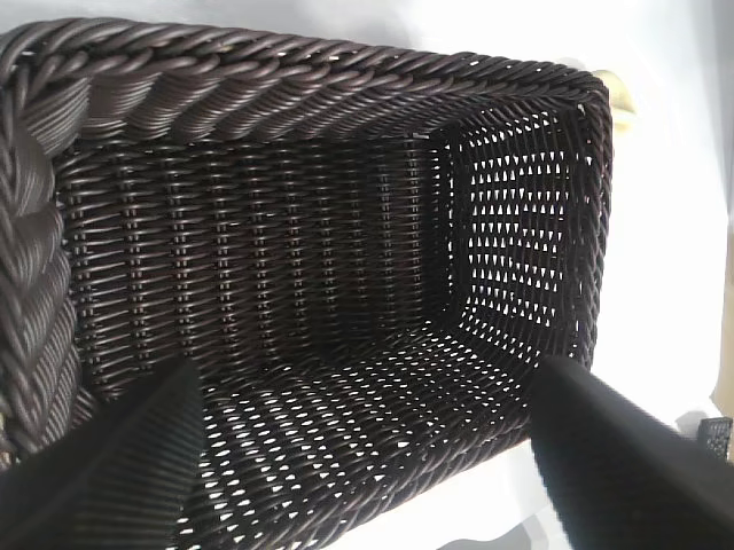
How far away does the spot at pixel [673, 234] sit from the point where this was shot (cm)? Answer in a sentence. The estimated depth of the spot at pixel [673, 234] from the camera is 57.6 centimeters.
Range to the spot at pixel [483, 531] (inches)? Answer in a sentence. The depth of the spot at pixel [483, 531] is 18.4 inches.
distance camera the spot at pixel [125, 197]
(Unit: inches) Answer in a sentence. The camera sees the spot at pixel [125, 197] at a depth of 10.3 inches.
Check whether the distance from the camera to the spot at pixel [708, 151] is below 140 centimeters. Yes.
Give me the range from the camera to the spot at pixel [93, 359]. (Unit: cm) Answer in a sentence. Seen from the camera, the spot at pixel [93, 359] lies at a depth of 26.3 centimeters.
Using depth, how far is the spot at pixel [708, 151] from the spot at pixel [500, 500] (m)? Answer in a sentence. Going straight from the spot at pixel [708, 151] to the spot at pixel [500, 500] covers 0.396 meters.
